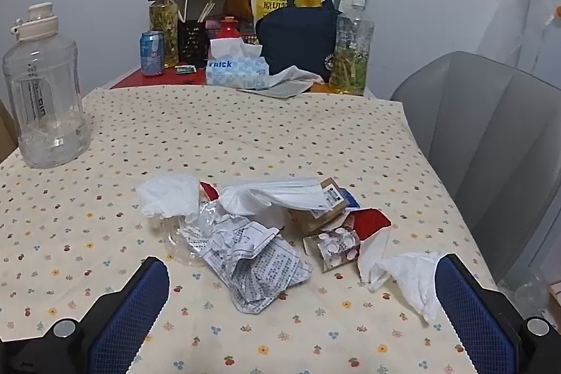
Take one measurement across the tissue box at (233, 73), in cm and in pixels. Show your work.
Actual size ≈ 13.7 cm
Edge pixels: (206, 73), (269, 73)
Size in the image = 269 - 206 = 63 px
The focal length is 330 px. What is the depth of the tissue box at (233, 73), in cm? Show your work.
Distance from the camera = focal length * actual size / size in the image = 330 * 13.7 / 63 = 71.8 cm
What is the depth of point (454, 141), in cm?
73.6
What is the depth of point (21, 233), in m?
0.262
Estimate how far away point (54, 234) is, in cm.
27.3
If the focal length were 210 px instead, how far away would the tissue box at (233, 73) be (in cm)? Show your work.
Distance from the camera = focal length * actual size / size in the image = 210 * 13.7 / 63 = 45.7 cm
